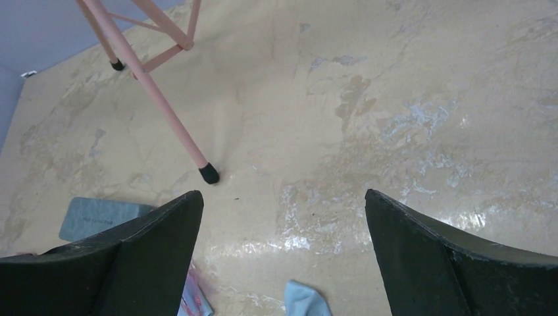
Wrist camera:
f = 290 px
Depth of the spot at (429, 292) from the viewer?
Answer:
From the lens, the spot at (429, 292) is about 3.3 inches away.
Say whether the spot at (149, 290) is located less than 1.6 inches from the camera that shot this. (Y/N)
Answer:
N
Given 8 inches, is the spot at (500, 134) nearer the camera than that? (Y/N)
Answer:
N
